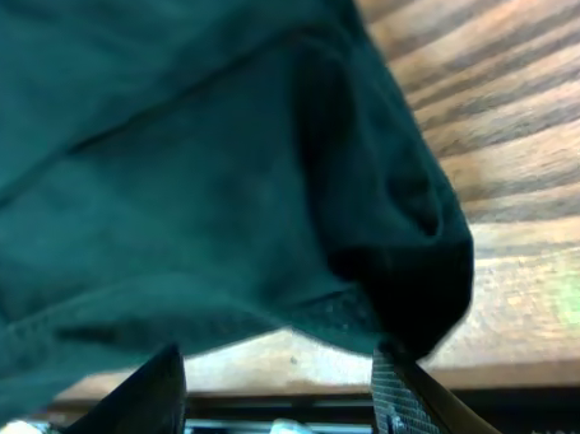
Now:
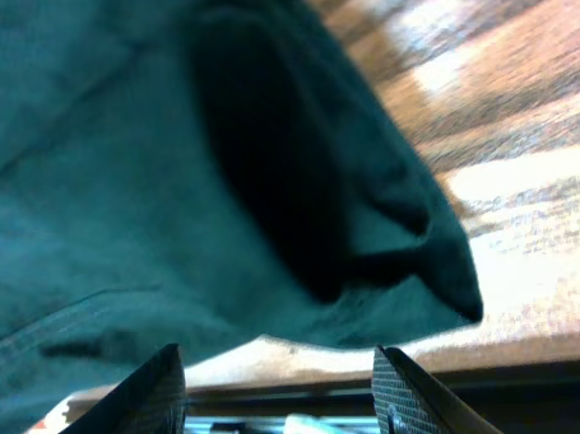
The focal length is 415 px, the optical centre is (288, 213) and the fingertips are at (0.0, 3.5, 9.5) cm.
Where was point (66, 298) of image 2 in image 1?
[92, 282]
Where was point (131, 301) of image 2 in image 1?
[157, 288]
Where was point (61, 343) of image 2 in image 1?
[77, 326]
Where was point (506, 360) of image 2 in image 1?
[477, 382]
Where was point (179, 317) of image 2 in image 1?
[198, 306]
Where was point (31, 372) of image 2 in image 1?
[42, 353]
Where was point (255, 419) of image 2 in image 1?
[238, 425]
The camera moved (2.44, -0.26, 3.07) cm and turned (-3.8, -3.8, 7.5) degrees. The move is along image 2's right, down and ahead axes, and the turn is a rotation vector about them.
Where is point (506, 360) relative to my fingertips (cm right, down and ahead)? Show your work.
Same point in image 1: (477, 382)
Lens distortion: small
Without the rotation = (477, 382) rotated by (3.8, 3.8, -7.5) degrees = (526, 328)
Shift in y = 328 - 360 = -32 px
Pixels from centre = 328 - 213 = 115 px
Depth = (focal length * move down - pixels from centre * move ahead) / shift = (415 * (-0.26) - 115 * 3.07) / (-32) = (-107.9 - 353.05) / (-32) = -460.95 / (-32) = 14.4 cm
Right of the camera: about 7.7 cm
Down from the camera: about 5.2 cm
Offset = (right, down, depth) - fingertips = (7.7, 5.2, 14.4) - (0.0, 3.5, 9.5) = (7.7, 1.7, 4.9) cm
Is that point where the fingertips would close? no
